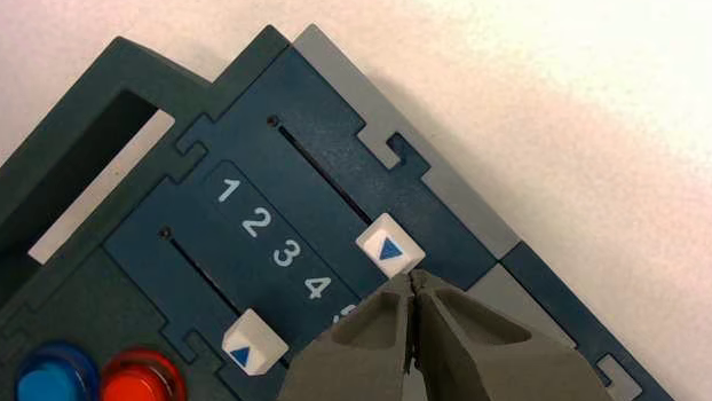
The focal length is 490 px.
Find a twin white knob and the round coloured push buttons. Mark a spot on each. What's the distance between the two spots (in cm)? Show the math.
Twin white knob: pixel (250, 344), depth ≈ 15.4 cm
Round coloured push buttons: pixel (136, 396), depth ≈ 16.6 cm
Difference in the image plane ≈ 4.8 cm
Depth difference = 16.6 - 15.4 = 1.2 cm
Total distance = sqrt(difference in the image plane^2 + depth difference^2) = sqrt(4.8^2 + 1.2^2) = 4.9 cm
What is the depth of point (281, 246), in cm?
16.5
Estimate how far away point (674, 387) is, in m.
0.239
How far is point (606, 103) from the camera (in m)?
0.237
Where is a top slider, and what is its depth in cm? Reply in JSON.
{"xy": [392, 245], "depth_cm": 15.4}
